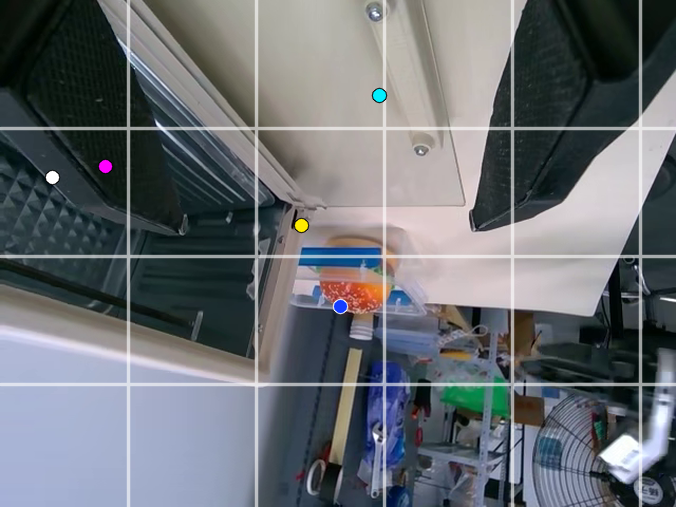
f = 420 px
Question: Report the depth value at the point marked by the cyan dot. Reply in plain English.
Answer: Approximately 298 millimetres.

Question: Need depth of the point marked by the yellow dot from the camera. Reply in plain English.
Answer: Looks like 374 millimetres.

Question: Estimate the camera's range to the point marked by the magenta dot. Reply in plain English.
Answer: Maybe 71 millimetres.

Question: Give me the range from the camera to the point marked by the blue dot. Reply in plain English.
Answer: That's 537 millimetres.

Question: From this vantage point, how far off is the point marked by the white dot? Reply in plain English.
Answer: Looks like 69 millimetres.

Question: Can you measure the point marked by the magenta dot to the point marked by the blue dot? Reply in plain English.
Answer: Roughly 474 millimetres in a straight line.

